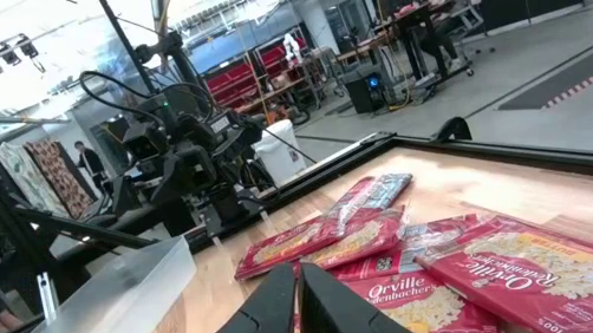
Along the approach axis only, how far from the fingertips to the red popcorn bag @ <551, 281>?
15.8 cm.
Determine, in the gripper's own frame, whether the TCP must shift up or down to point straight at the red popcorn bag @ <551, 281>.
Down.
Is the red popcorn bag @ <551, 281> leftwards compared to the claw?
No.
